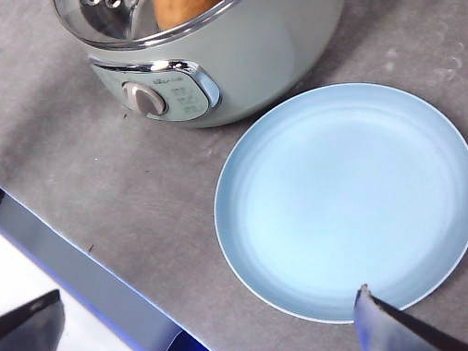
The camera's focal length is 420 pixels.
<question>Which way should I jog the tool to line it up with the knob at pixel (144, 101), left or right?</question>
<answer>From what I can see, left.</answer>
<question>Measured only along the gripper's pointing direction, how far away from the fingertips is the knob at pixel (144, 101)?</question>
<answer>25.0 cm more.</answer>
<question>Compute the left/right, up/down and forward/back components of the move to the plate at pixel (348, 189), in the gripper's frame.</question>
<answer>The gripper should go 11.4 cm right, 2.9 cm down and 21.6 cm forward.</answer>
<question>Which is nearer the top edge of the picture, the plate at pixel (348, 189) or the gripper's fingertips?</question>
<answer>The plate at pixel (348, 189) is closer to the top edge than the gripper's fingertips.</answer>
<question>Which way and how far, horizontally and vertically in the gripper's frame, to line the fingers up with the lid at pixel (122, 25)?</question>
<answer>The sideways and vertical offset from the gripper's axis to the lid at pixel (122, 25) is 8.6 cm left and 10.3 cm up.</answer>
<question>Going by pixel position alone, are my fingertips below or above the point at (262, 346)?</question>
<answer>In the frame, the fingertips are above the point at (262, 346).</answer>
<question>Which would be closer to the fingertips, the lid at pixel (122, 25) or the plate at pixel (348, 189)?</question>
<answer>It's the plate.</answer>
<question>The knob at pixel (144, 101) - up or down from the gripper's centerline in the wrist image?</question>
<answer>It's up.</answer>
